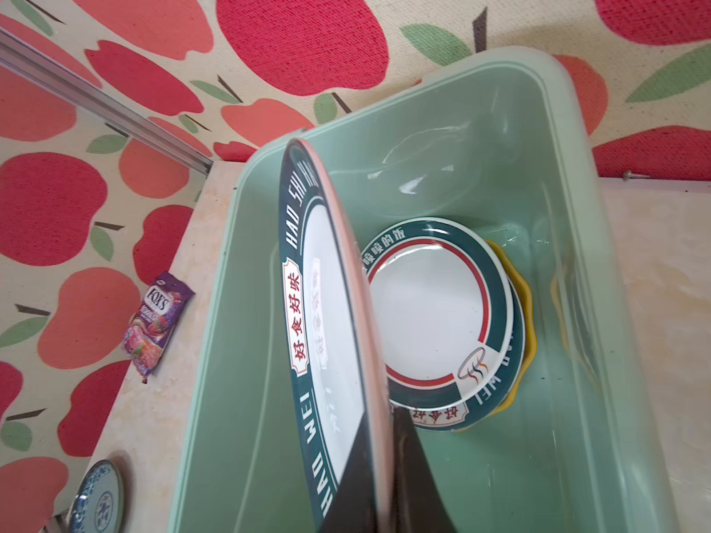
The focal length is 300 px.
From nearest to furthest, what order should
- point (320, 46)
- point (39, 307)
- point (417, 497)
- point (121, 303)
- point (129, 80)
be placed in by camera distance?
point (417, 497)
point (320, 46)
point (129, 80)
point (39, 307)
point (121, 303)

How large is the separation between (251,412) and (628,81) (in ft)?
1.24

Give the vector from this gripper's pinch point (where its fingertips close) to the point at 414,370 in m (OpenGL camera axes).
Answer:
(0.051, -0.049, -0.198)

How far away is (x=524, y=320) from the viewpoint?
0.25 m

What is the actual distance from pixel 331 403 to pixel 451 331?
0.15 m

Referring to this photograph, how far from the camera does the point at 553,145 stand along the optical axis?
0.441 feet

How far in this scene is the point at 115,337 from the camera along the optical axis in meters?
0.69

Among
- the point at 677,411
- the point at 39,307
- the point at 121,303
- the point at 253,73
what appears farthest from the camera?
the point at 121,303

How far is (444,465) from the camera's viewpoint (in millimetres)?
291

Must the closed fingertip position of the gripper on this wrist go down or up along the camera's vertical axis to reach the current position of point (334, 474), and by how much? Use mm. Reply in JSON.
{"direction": "down", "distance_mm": 55}

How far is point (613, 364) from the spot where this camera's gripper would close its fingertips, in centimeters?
9.0

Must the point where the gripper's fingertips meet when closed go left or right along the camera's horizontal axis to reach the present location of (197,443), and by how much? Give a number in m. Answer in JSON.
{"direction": "left", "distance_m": 0.113}

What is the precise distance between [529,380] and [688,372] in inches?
4.60

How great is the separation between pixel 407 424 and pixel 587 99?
290 millimetres

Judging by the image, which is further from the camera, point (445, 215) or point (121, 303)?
point (121, 303)

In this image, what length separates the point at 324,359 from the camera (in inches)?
7.07

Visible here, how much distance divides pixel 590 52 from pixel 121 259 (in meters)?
0.82

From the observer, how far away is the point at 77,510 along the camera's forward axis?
59.4 cm

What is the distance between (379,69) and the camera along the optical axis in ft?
0.94

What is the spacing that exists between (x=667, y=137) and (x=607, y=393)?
0.26 metres

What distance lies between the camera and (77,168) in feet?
1.96

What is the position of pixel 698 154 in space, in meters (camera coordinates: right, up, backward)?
(0.304, 0.092, -0.230)

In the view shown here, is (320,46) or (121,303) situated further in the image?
(121,303)

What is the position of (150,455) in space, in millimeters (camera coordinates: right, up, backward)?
(-338, -296, -551)

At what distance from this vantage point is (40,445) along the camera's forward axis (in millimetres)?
637

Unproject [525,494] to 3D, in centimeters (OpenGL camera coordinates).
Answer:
(14.9, -18.6, -25.3)

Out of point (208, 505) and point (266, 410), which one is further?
point (266, 410)
